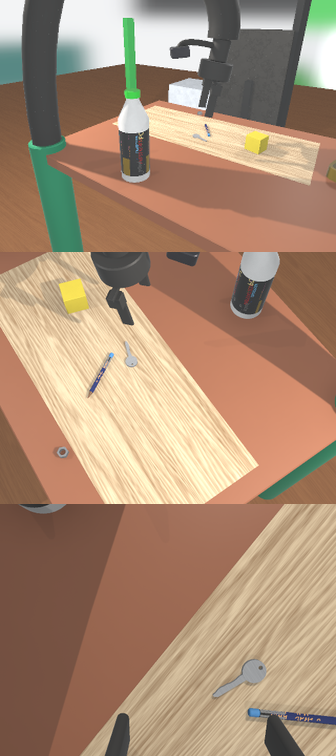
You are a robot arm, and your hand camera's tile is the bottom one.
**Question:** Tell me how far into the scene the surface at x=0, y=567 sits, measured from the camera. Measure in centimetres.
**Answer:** 23cm.

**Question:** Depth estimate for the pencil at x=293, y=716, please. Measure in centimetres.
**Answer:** 24cm.

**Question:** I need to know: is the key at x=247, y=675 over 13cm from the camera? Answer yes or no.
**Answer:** Yes.

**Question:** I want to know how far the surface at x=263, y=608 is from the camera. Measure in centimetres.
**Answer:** 23cm.

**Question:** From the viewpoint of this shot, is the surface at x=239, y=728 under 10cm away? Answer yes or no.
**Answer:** No.

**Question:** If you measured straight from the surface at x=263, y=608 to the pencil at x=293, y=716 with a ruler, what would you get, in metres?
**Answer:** 0.10m.

